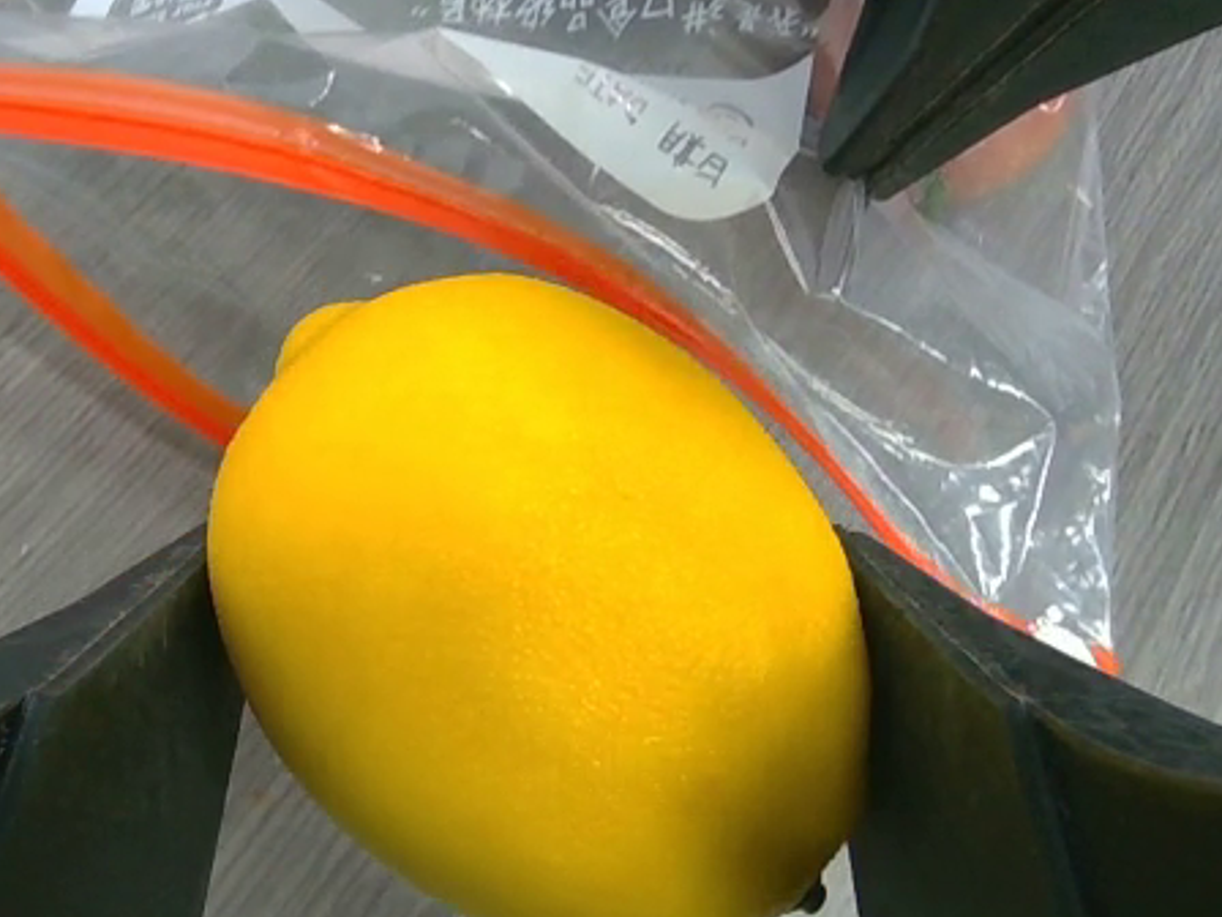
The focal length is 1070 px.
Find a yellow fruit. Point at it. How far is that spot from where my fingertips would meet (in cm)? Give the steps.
Where the fingertips would meet: at (530, 549), depth ≈ 14.9 cm
Yellow fruit: at (535, 593), depth ≈ 9.8 cm
Forward = object depth − fingertip depth = 9.8 − 14.9 = -5.1 cm
Right of the fingertips ≈ 0.1 cm
Down from the fingertips ≈ -0.2 cm
Total distance = √(forward² + right² + down²) = √((-5.1)² + 0.1² + (-0.2)²) = 5.1 cm
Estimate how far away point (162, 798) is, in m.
0.109
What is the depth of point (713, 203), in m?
0.172
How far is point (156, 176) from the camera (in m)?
0.226
